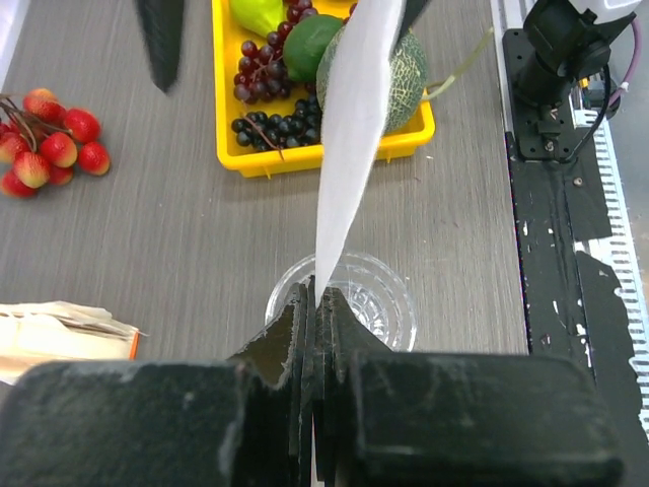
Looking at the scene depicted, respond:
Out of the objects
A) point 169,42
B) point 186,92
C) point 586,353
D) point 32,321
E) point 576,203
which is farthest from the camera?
point 186,92

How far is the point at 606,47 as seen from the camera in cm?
39.1

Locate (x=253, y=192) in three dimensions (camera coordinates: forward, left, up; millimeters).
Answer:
(500, 91, 67)

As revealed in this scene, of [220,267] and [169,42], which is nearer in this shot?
[169,42]

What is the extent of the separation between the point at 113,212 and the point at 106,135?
0.382 feet

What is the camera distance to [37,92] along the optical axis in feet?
1.533

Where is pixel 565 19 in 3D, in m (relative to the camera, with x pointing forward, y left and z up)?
(0.386, -0.235, 0.221)

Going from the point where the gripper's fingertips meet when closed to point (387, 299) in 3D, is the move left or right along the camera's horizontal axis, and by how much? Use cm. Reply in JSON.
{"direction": "right", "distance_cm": 5.2}

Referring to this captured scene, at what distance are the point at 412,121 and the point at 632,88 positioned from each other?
1.013 ft

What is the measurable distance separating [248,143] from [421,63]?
213 millimetres

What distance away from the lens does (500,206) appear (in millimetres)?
477

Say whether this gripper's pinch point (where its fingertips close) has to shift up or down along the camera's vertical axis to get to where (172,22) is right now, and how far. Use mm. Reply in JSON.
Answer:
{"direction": "up", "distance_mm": 98}

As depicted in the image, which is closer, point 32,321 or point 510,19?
point 32,321

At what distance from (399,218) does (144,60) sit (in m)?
0.433

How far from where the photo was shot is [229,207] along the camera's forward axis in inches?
19.50

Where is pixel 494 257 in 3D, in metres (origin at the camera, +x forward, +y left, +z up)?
(0.459, -0.195, -0.013)

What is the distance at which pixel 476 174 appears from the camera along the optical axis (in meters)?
0.491

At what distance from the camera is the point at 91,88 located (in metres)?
0.561

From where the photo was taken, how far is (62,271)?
482 millimetres

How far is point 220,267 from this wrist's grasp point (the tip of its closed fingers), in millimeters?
346

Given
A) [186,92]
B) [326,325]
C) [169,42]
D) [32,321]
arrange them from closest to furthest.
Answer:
[326,325] → [169,42] → [32,321] → [186,92]

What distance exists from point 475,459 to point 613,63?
2.212 feet

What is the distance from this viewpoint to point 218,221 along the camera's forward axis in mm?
491

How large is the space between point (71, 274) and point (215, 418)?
54.1cm

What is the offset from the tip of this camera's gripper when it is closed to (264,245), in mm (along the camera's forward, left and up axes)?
(329, 70, 19)

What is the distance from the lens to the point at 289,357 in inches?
3.15

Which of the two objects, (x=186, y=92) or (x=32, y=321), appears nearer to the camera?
(x=32, y=321)
